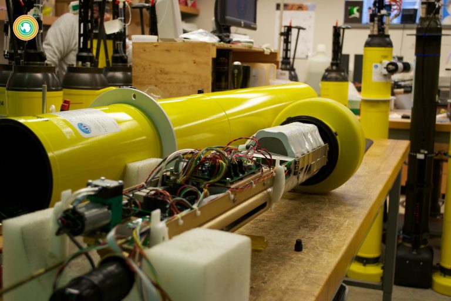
What's the depth to the yellow cylindrical float @ x=374, y=130 in feet? No need to be exact. around 13 ft
Estimate depth: the white foam block @ x=139, y=171. Use feet. No need to be exact. around 7 ft
